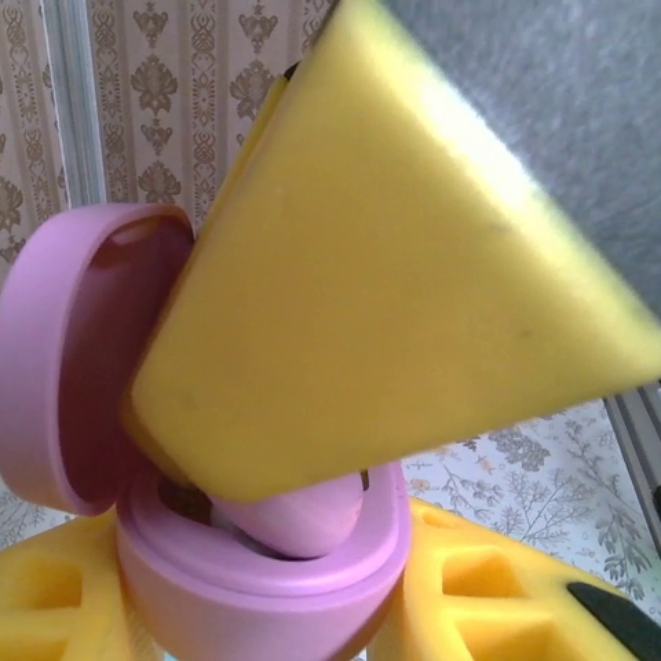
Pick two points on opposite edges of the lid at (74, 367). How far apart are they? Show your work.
Physical size ≈ 3.6 cm
Edges: (45, 505), (109, 203)
Size in pixels = sqrt((109 - 45)^2 + (505 - 203)^2) = 309 px
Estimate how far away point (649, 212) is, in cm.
3.5
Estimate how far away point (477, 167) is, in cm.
3.4
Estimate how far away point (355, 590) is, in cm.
6.3
